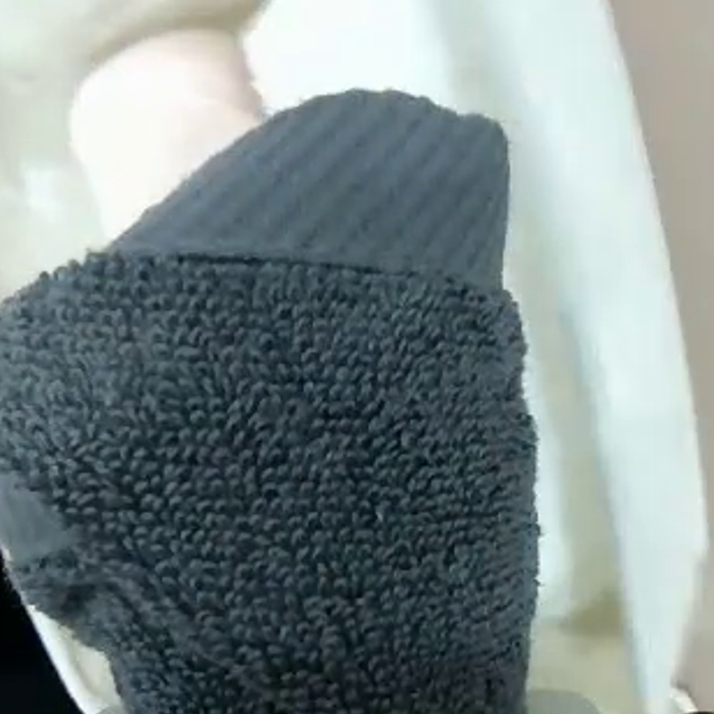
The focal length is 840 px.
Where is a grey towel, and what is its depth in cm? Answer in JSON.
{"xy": [267, 541], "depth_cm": 9.0}
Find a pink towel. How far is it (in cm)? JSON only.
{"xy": [163, 89], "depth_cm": 26.2}
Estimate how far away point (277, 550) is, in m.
0.090
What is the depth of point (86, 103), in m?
0.268
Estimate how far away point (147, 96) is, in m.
0.262
